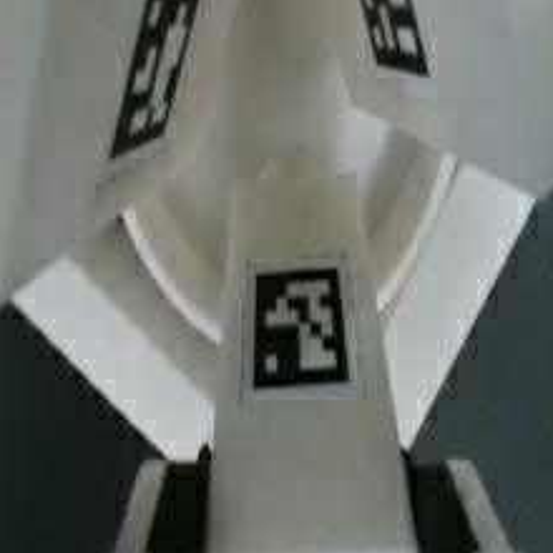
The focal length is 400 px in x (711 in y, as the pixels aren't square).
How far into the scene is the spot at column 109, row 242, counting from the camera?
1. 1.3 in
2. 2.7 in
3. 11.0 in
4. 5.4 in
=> 4
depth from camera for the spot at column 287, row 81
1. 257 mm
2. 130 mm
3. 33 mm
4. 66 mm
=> 2
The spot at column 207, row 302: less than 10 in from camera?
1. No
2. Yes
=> 2
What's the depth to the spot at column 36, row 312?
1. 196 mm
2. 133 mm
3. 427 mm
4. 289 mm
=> 2
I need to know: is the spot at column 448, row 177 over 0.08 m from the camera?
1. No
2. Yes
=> 2
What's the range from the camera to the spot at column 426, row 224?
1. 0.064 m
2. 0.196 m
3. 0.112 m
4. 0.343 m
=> 3
